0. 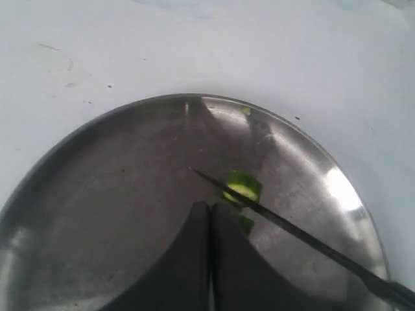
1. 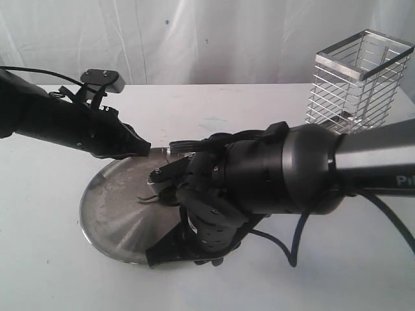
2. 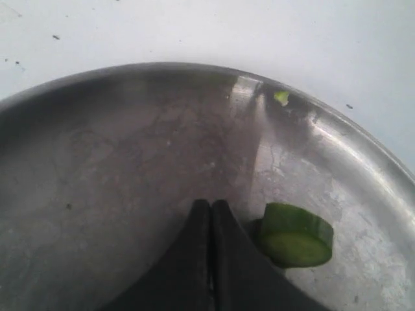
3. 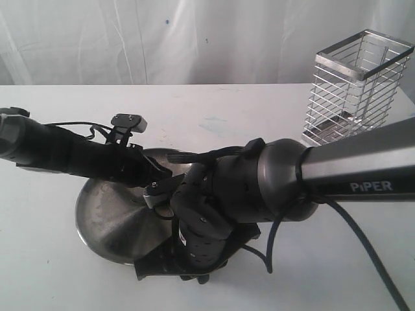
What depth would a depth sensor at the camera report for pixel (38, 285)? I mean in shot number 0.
Estimated at 19.5 centimeters.

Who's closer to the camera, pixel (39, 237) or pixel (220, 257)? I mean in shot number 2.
Going with pixel (220, 257).

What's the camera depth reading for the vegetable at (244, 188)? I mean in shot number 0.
Roughly 23.9 centimeters from the viewpoint.

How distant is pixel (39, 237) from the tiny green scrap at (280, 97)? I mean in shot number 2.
About 12.1 centimeters, straight-line.

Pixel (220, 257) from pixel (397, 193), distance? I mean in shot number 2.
They're about 12.5 centimeters apart.

